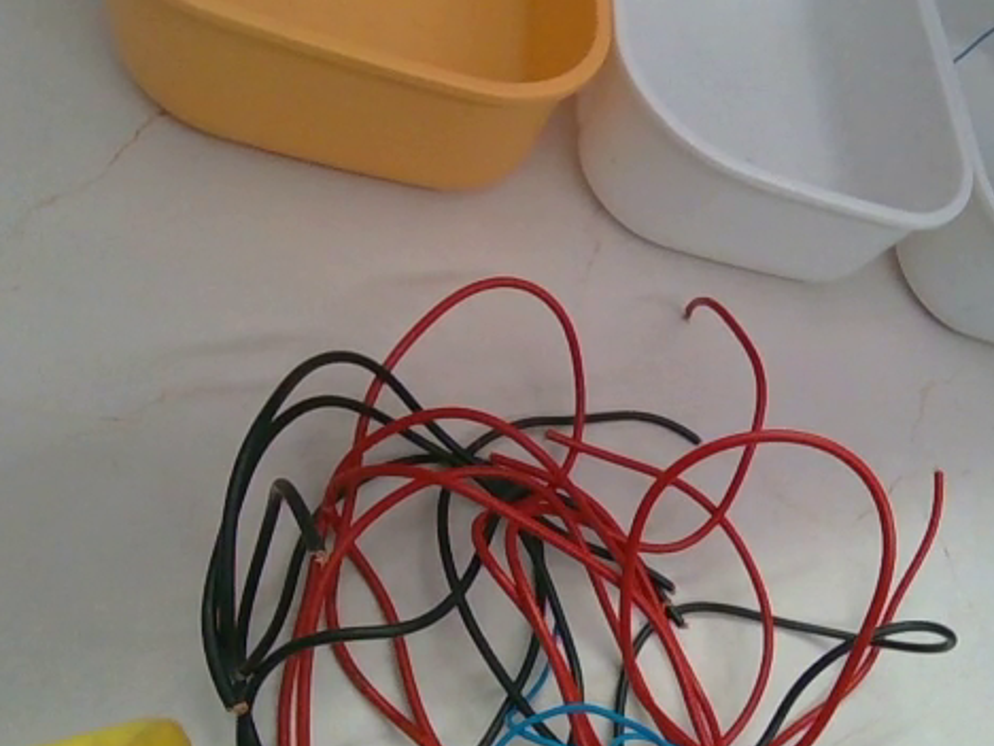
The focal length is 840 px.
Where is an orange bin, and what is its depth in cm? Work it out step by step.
Location: (464, 88)
Endpoints: (126, 64), (600, 64)
Size in pixels = 600 − 126 = 474 px
Physical size ≈ 14.7 cm
Distance = focal length × physical size ÷ size in pixels = 840 × 14.7 ÷ 474 = 26.1 cm
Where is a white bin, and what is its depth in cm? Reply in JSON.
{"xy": [772, 130], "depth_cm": 40.1}
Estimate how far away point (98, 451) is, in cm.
22.6
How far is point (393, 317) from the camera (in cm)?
27.9
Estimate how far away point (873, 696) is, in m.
0.299
